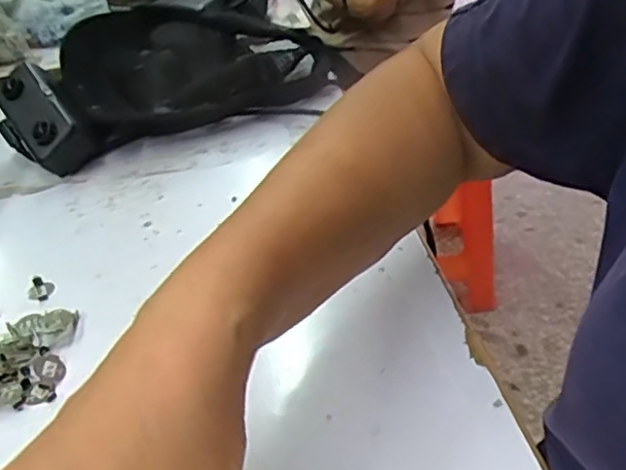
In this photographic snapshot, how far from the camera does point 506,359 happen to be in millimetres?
1315

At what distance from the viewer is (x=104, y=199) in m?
0.488

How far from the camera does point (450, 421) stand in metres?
0.296

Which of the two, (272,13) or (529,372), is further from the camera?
(529,372)

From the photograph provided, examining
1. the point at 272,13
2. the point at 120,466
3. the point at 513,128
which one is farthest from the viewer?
the point at 272,13

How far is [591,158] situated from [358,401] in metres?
0.154

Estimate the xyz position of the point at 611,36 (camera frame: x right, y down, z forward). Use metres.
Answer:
(0.115, -0.077, 0.247)

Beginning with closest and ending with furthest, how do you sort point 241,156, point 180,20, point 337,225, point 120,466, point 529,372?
point 120,466 → point 337,225 → point 241,156 → point 180,20 → point 529,372

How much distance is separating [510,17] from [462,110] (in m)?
0.048

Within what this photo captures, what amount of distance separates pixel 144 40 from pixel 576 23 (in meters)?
0.458

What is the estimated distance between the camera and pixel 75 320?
36.9cm

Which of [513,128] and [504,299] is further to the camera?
[504,299]

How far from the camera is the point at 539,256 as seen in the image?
1628mm

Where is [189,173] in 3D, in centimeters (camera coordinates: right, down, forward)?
(-9.8, -4.9, 50.8)

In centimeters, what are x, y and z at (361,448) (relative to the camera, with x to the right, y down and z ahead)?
(2.2, 9.7, 28.7)

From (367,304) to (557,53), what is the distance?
169 millimetres

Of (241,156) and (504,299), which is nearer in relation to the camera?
(241,156)

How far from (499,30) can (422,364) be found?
6.47 inches

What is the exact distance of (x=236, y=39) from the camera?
0.682 meters

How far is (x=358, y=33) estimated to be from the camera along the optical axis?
1.092 meters

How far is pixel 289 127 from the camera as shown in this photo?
1.815 feet

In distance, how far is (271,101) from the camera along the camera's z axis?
0.573 m

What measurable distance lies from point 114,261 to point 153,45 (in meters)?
0.292
